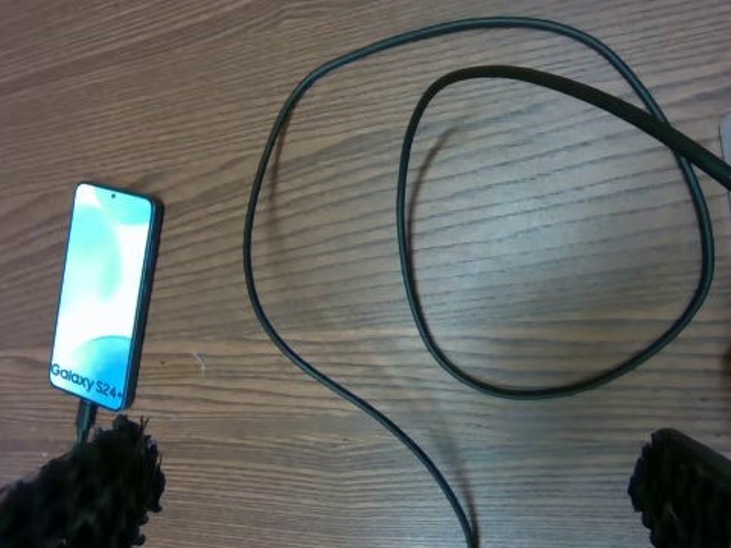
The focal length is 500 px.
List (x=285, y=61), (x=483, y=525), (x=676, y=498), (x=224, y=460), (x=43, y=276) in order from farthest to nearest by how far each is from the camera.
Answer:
1. (x=43, y=276)
2. (x=224, y=460)
3. (x=285, y=61)
4. (x=483, y=525)
5. (x=676, y=498)

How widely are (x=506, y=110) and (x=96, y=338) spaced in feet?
1.063

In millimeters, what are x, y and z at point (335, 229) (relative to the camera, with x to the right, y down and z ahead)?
(-18, -28, 313)

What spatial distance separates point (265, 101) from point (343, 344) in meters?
0.166

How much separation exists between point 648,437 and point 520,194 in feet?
0.489

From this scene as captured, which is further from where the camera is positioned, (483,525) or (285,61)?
(285,61)

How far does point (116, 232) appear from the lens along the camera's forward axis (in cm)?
36.4

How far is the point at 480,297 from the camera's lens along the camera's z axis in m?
0.281

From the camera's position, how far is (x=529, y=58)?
0.874ft

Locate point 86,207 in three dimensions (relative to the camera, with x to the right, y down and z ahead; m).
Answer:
(-0.201, -0.048, 0.374)

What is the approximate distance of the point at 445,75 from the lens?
284 millimetres

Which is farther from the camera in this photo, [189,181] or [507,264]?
[189,181]

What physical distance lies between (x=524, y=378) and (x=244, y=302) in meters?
0.187

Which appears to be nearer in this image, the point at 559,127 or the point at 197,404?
the point at 559,127

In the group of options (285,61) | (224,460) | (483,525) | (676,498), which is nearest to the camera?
(676,498)

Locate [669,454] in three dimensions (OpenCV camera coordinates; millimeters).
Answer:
(55, 32, 84)

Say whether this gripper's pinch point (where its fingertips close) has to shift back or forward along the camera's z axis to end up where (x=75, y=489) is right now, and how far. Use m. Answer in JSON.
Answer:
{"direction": "back", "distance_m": 0.020}

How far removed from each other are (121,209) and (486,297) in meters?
0.261

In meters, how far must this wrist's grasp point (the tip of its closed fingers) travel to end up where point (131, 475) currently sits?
0.049

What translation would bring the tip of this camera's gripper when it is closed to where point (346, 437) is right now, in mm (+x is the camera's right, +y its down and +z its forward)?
(-20, 69, 222)

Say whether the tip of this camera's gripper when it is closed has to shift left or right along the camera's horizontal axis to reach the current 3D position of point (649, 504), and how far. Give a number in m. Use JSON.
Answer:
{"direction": "right", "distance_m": 0.046}

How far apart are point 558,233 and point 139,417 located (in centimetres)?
31.9

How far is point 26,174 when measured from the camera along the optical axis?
0.406 m

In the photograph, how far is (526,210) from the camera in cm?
27.0

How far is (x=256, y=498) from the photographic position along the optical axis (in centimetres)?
34.3

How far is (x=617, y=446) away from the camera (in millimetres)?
257

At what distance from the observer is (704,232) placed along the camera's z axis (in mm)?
234
